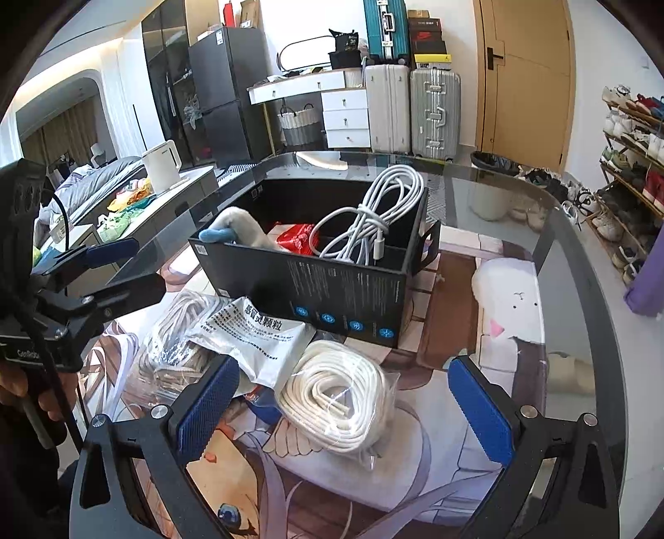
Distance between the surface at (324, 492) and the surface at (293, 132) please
219cm
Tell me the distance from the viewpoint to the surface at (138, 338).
20cm
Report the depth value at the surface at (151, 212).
73cm
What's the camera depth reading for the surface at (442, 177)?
45cm
